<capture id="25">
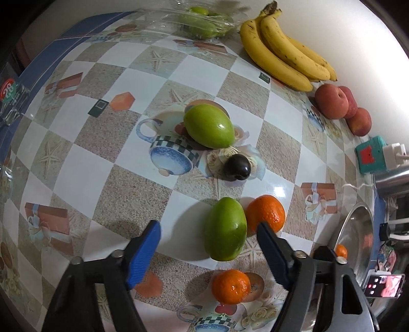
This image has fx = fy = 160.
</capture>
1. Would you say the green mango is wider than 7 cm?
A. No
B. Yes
A
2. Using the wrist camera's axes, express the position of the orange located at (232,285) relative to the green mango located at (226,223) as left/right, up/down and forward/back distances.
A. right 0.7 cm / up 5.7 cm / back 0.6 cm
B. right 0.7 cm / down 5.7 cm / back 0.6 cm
B
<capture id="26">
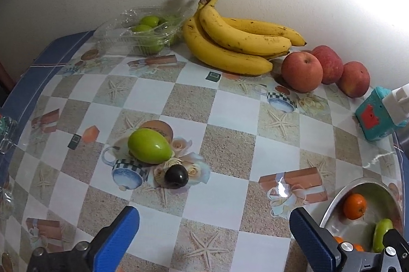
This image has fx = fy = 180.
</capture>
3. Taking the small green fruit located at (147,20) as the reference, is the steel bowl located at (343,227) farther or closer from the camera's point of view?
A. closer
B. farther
A
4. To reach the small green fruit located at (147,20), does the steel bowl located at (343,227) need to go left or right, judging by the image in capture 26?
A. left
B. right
A
